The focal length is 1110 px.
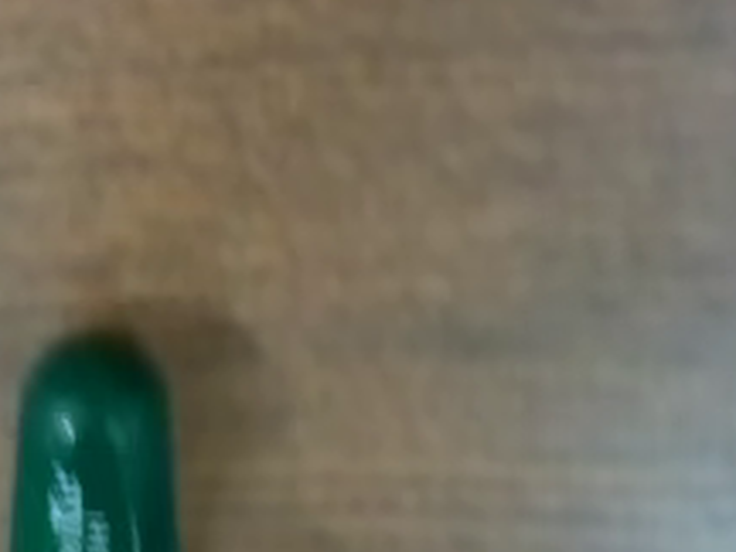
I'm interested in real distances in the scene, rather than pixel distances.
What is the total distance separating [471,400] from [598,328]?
1.5 cm

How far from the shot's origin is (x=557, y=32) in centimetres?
12.0

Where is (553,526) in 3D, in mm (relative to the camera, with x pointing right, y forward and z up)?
(21, 138, -30)

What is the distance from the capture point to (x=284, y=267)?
123 mm

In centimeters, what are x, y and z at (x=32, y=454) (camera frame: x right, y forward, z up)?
(-3.4, 11.0, -1.8)

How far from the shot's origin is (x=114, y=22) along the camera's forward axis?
0.369 ft

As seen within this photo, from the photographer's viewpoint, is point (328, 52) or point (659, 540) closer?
point (328, 52)

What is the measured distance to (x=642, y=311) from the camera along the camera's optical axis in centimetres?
13.0

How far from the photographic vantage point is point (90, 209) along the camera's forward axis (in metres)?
0.118

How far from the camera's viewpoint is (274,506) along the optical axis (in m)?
0.132

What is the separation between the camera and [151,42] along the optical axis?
0.114 m

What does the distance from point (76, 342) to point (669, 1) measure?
0.226ft

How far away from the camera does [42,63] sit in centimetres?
11.2

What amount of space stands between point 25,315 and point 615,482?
2.76 inches

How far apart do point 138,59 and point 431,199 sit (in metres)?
0.034

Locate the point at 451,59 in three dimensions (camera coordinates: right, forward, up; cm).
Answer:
(0.7, 11.9, 2.2)

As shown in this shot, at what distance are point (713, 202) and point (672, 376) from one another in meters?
0.020

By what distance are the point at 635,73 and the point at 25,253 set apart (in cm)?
6.5

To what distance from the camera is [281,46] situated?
0.116 meters
